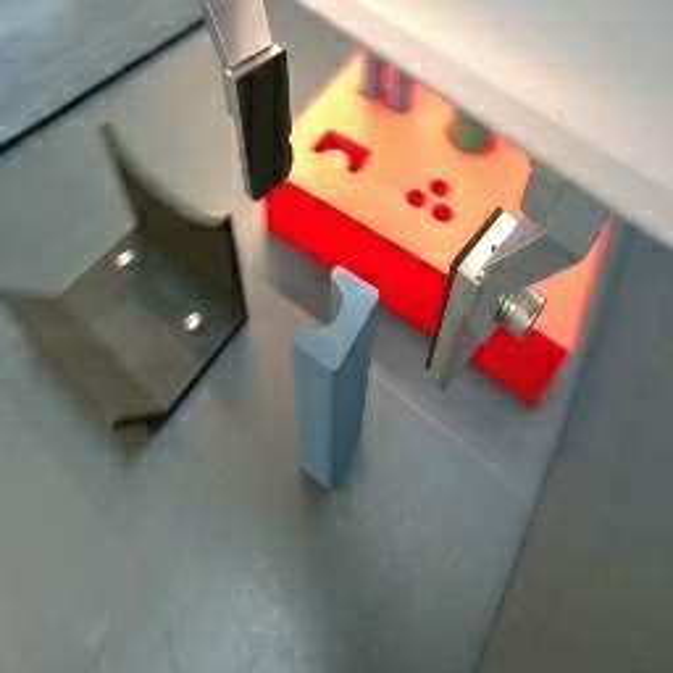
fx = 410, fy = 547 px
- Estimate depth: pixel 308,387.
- 18.4 centimetres.
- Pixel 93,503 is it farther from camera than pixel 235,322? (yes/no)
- No.
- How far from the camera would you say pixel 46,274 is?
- 31.7 centimetres.
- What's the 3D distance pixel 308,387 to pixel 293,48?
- 39.7 centimetres.
